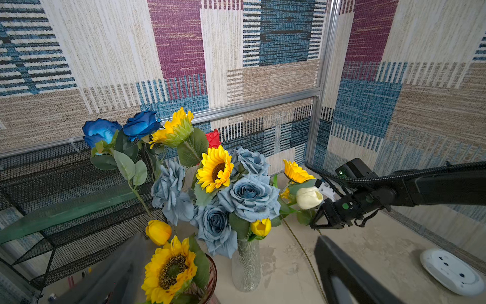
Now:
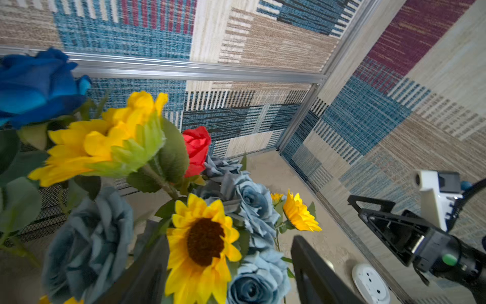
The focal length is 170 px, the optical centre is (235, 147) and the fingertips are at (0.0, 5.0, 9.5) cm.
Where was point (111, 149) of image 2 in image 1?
[172, 127]
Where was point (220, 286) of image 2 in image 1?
[224, 188]
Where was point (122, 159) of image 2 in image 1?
[177, 133]
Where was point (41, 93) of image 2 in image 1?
[146, 123]
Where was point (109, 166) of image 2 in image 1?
[172, 136]
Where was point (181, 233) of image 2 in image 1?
[208, 171]
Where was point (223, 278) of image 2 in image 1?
[226, 184]
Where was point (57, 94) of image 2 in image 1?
[152, 122]
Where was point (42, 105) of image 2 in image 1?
[147, 127]
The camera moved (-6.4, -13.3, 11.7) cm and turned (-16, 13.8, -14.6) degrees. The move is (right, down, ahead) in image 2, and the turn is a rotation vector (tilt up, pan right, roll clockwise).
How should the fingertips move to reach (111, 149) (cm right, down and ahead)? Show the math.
Same point in image 1: (172, 127)
Lens distortion: small
With the camera's turn undone = (172, 127) rotated by (16, -13.8, 14.6) degrees = (127, 44)
Disparity in y = 44 - 149 = -105 px
Pixels from centre = 44 - 147 = -103 px
Depth = (focal length × move down - pixels from centre × move ahead) / disparity = (170 × (-13.3) - (-103) × 11.7) / (-105) = (-2261 - (-1205.1)) / (-105) = -1055.9 / (-105) = 10.1 cm
Right of the camera = (x - centre x) × depth / focal length = (111 - 235) × 10.1 / 170 = -7.4 cm
Down from the camera = (y - centre y) × depth / focal length = (149 - 147) × 10.1 / 170 = 0.1 cm
Offset = (right, down, depth) - fingertips = (-7.4, 0.1, 10.1) - (0.0, 5.0, 9.5) = (-7.4, -4.9, 0.6) cm
Between the fingers? no
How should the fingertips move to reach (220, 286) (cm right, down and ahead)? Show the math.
Same point in image 1: (224, 188)
Lens distortion: small
With the camera's turn undone = (224, 188) rotated by (16, -13.8, 14.6) degrees = (178, 131)
Disparity in y = 131 - 286 = -155 px
Pixels from centre = 131 - 147 = -16 px
Depth = (focal length × move down - pixels from centre × move ahead) / disparity = (170 × (-13.3) - (-16) × 11.7) / (-155) = (-2261 - (-187.2)) / (-155) = -2073.8 / (-155) = 13.4 cm
Right of the camera ≈ -1.1 cm
Down from the camera ≈ 10.3 cm
Offset = (right, down, depth) - fingertips = (-1.1, 10.3, 13.4) - (0.0, 5.0, 9.5) = (-1.1, 5.3, 3.9) cm
Between the fingers? no
